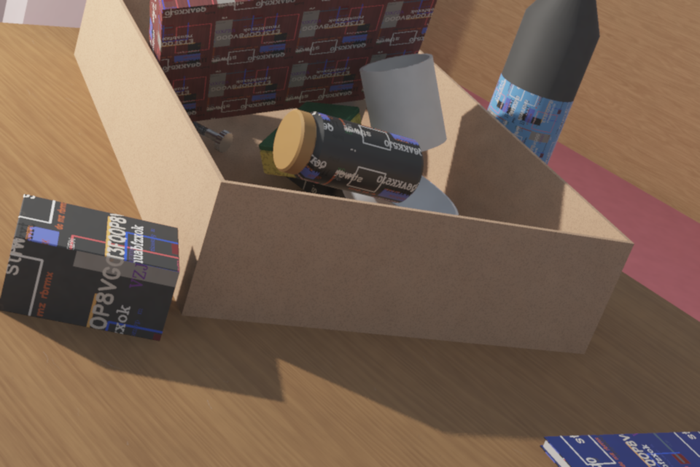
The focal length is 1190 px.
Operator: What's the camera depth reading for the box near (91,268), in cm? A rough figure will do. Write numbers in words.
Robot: eighty-seven centimetres
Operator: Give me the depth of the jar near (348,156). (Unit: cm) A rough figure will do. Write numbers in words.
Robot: one hundred three centimetres
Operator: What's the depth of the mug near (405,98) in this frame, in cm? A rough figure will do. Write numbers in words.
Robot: one hundred seventeen centimetres
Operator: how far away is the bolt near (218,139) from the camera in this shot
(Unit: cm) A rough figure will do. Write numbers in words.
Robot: one hundred twenty-eight centimetres
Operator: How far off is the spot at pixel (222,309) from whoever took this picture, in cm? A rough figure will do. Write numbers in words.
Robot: ninety-six centimetres
